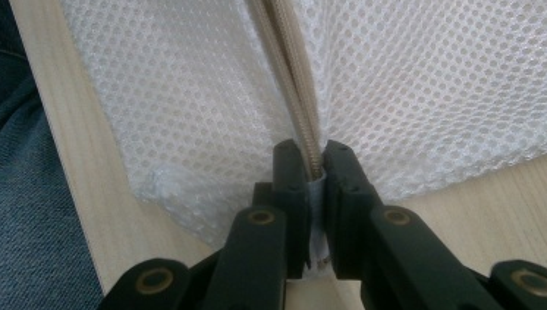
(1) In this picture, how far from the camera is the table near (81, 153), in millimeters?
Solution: 111 millimeters.
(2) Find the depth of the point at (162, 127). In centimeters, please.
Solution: 9.2 centimeters.
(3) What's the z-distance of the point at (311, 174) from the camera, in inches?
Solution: 3.4 inches.
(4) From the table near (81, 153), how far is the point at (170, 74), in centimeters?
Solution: 4.6 centimeters.
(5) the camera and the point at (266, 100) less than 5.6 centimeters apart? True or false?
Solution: False.
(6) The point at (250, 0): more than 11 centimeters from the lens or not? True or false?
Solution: False.
